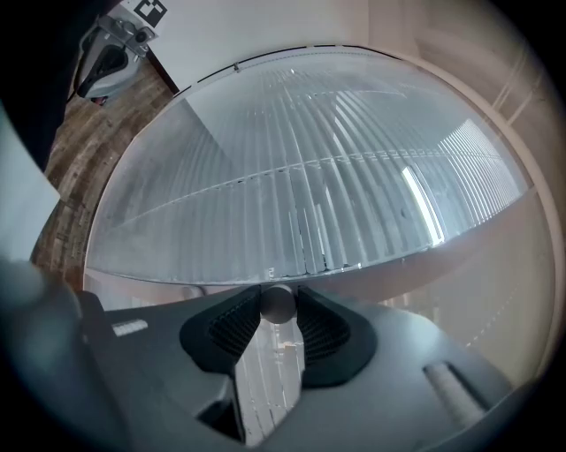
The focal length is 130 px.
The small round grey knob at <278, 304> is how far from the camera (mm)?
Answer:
The depth is 105 millimeters.
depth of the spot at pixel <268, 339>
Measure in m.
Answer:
It's 0.102 meters away.
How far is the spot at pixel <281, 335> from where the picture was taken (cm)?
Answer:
Approximately 10.2 centimeters.
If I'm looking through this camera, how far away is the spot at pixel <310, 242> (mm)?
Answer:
About 141 millimeters.
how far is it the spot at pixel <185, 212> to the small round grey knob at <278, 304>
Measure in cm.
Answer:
21.5 centimeters
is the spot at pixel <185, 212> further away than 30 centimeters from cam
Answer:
No
